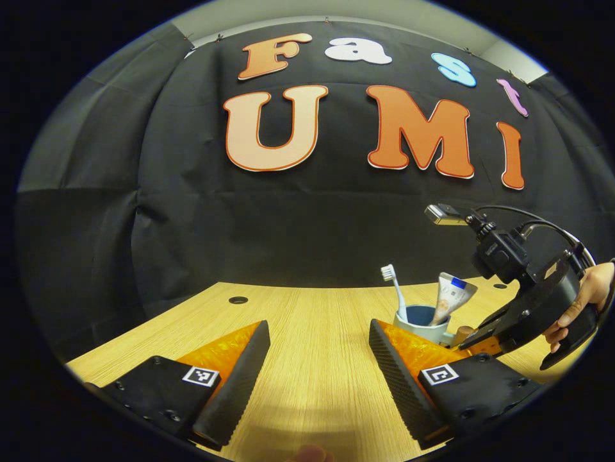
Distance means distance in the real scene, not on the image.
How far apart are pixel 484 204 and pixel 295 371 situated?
806mm

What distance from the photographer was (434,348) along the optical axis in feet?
0.267

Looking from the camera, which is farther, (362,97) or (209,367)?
(362,97)

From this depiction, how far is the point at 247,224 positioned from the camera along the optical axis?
2.011 feet

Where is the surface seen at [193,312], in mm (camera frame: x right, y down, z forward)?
(-287, 228, 414)

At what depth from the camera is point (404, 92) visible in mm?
458

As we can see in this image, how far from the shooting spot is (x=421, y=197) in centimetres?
55.1

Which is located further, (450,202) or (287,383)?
(450,202)

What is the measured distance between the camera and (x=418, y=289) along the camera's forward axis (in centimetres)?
56.5

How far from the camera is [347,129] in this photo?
51.7 cm

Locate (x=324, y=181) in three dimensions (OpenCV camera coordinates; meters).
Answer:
(0.048, -0.159, 0.564)

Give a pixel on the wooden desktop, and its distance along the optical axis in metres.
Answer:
[305, 320], 0.419 metres

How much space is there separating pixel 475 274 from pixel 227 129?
42.49 inches

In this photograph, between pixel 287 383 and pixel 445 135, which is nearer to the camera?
pixel 287 383

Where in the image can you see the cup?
[420, 319]

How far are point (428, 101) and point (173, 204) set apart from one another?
3.086 feet

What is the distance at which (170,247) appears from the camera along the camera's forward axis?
0.585 meters

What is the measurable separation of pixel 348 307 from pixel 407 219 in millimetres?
344

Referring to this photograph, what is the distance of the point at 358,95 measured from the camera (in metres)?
0.487
